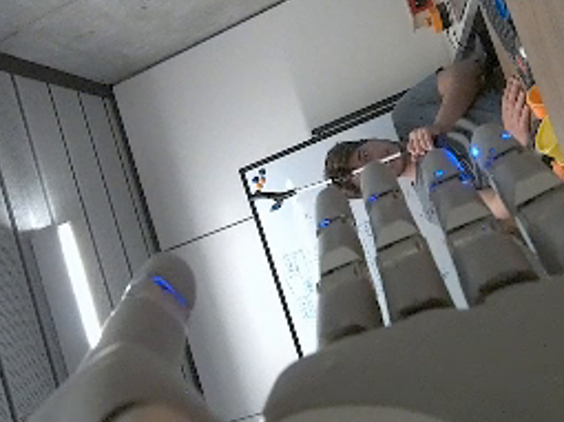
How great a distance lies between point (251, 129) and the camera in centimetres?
240.9

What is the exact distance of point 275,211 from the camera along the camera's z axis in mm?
2226

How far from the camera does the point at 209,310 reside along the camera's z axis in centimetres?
253.5

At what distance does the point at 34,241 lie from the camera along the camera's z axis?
75.06 inches

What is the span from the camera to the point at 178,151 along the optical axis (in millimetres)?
2512

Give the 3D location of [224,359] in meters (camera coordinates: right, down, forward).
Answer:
(-0.287, 0.684, 2.531)

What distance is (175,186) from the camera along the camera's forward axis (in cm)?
252.8

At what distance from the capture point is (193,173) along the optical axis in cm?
250.1

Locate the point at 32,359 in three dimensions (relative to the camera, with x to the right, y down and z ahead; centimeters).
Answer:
(-86.0, 46.6, 175.1)

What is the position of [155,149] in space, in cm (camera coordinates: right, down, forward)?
(-64.7, -29.9, 254.0)

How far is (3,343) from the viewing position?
1672mm

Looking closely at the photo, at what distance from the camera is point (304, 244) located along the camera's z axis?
86.49 inches
